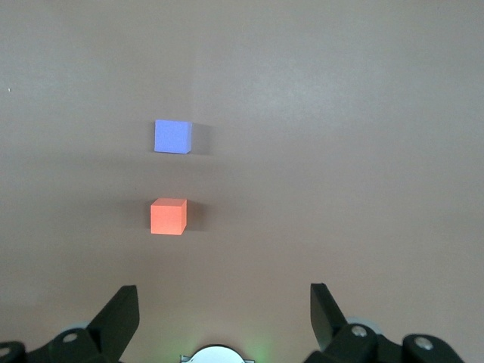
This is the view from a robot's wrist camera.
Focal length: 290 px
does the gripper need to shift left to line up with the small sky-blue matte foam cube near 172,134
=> Yep.
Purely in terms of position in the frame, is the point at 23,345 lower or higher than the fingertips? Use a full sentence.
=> The point at 23,345 is lower in the frame.
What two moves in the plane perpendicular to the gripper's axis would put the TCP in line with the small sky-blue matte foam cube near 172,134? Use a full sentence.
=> To line the gripper up with the small sky-blue matte foam cube near 172,134 in its own frame, it should move 12cm left and 11cm up.
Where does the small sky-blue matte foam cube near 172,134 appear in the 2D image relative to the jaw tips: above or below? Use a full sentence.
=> In the 2D image, the small sky-blue matte foam cube near 172,134 is above the jaw tips.
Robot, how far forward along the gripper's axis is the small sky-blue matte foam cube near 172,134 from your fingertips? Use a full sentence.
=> The forward distance from the fingertips along the tool axis to the small sky-blue matte foam cube near 172,134 is 40cm.
